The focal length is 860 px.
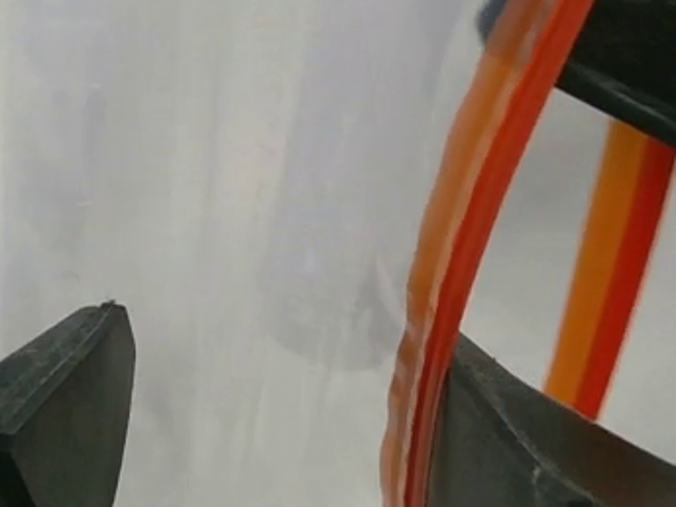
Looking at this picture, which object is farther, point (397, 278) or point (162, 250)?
point (397, 278)

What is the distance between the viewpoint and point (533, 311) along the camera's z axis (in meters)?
0.449

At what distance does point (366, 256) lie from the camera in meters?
0.406

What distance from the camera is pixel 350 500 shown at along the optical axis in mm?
375

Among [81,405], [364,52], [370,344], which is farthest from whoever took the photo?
[364,52]

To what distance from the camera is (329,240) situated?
39.7 centimetres

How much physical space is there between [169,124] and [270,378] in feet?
0.390

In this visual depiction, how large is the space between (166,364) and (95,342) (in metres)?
0.219

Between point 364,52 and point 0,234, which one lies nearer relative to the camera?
point 0,234

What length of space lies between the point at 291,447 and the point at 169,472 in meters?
0.055

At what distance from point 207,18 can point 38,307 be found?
156 millimetres

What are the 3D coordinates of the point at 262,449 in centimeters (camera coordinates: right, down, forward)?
(-3.2, 8.2, 36.0)

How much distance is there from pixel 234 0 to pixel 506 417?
34.0 cm

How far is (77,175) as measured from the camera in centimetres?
34.6

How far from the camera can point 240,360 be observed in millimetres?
364

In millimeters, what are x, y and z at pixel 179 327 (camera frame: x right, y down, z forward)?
(-66, 31, 353)

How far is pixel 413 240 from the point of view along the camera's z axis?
42.1 cm

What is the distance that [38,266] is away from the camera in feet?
1.085

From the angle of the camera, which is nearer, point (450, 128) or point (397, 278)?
point (397, 278)

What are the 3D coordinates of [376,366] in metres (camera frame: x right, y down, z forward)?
(0.017, 0.052, 0.396)

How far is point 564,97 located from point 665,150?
1.258ft

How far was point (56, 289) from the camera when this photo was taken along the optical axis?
332 mm

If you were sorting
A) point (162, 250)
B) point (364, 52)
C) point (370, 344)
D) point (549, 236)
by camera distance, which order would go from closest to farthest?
point (162, 250), point (370, 344), point (364, 52), point (549, 236)
